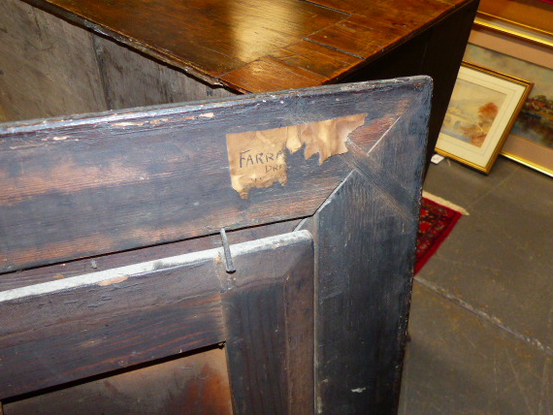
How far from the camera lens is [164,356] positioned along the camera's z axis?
63 cm

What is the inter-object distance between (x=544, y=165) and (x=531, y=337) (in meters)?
1.09

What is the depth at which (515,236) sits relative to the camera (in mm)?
2146

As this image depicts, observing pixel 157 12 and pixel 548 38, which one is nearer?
pixel 157 12

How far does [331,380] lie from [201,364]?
19 cm

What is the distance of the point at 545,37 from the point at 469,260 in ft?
3.96

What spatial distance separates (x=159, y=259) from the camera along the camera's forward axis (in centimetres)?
58

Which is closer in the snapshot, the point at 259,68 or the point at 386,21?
the point at 259,68

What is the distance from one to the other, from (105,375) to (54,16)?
2.40 feet

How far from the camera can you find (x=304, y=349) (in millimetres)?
691

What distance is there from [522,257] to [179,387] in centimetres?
176

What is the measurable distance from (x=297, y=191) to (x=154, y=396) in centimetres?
35

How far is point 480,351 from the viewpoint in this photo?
173 centimetres

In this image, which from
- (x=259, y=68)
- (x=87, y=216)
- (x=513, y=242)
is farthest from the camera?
(x=513, y=242)

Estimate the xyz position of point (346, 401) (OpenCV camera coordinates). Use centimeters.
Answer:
(11, 29, 77)

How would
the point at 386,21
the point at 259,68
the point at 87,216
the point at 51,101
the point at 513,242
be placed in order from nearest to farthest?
the point at 87,216
the point at 259,68
the point at 386,21
the point at 51,101
the point at 513,242

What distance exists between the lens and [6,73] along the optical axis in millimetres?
1229

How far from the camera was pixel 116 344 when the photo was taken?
595mm

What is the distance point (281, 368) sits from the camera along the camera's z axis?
0.69 metres

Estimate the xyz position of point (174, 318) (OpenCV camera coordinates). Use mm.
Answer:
(-121, 132, 603)

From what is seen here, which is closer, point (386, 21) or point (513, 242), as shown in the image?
point (386, 21)

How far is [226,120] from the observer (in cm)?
52

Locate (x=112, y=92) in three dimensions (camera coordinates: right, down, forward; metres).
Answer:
(-0.34, -0.24, 1.06)
